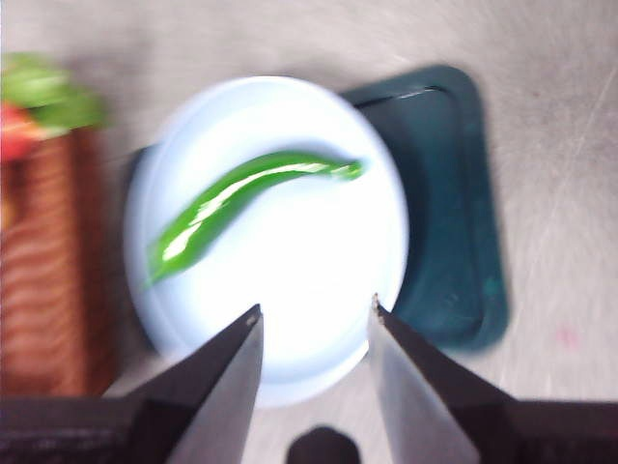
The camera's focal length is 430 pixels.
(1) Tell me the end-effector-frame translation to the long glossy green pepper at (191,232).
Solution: left by 0.083 m / down by 0.033 m / forward by 0.164 m
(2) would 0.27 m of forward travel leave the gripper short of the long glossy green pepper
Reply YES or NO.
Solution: NO
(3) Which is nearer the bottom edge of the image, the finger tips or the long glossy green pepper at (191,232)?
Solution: the finger tips
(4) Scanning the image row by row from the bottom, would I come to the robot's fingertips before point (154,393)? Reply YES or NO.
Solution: NO
